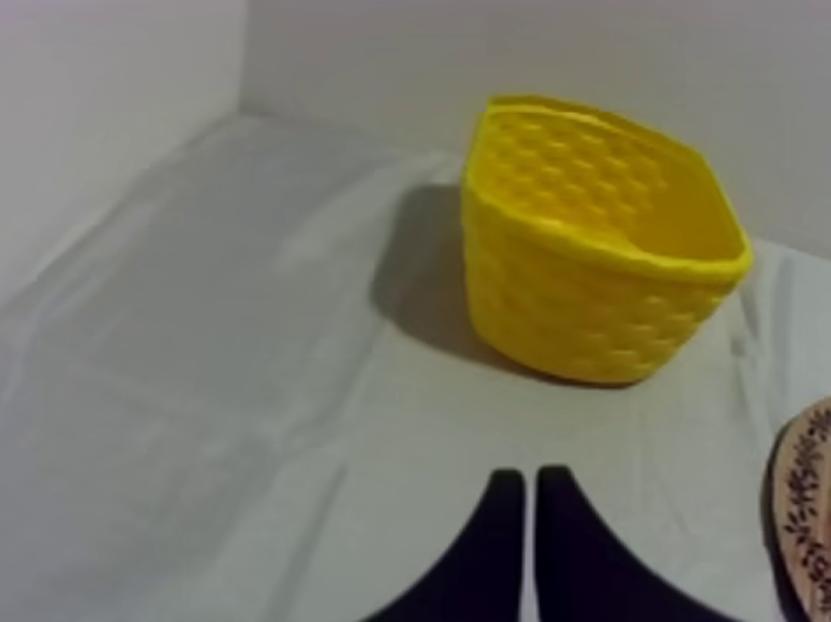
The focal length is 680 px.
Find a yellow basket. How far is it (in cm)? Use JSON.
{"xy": [610, 253], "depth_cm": 37.7}
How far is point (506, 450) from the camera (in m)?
0.39
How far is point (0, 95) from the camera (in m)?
0.33
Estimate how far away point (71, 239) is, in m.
0.46
